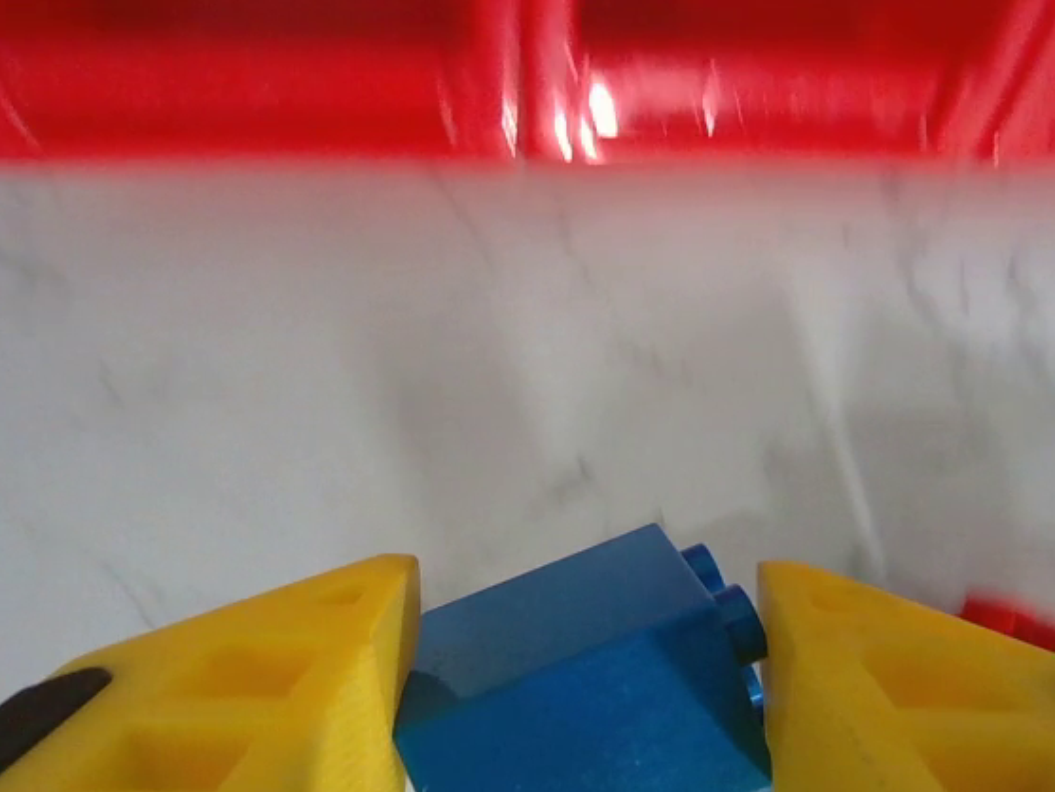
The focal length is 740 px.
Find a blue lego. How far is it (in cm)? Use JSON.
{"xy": [582, 694], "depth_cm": 8.2}
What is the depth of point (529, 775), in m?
0.082
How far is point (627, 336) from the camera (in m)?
0.207
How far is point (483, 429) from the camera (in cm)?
19.7
